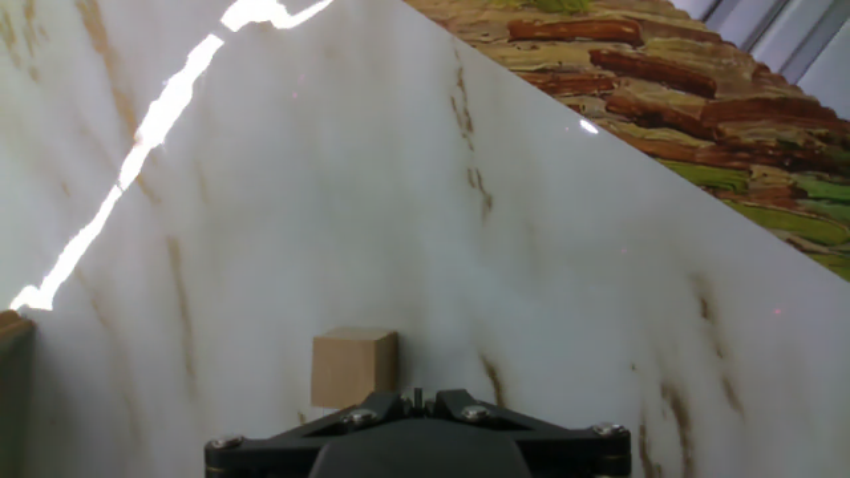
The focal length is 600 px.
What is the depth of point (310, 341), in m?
0.298
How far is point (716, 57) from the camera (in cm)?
26.1
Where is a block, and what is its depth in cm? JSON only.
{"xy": [353, 368], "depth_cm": 25.9}
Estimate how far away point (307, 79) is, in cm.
30.5
